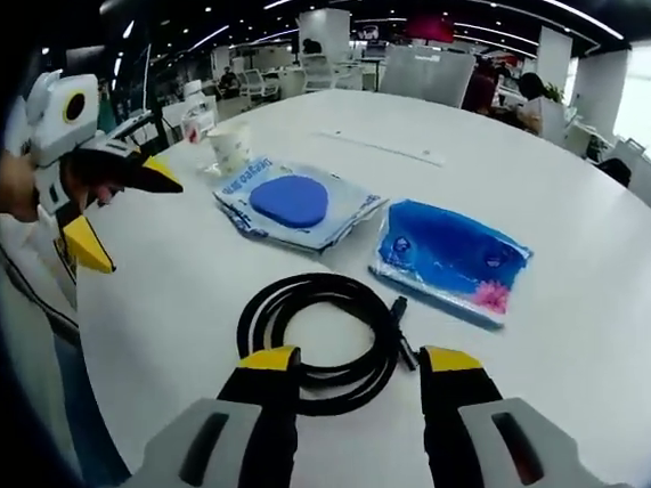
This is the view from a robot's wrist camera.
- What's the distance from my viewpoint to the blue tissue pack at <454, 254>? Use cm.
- ~18.8 cm
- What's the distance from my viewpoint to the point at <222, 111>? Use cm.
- ~383.2 cm
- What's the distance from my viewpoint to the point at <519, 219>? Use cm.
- ~25.3 cm
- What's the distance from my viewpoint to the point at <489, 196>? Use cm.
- ~29.4 cm
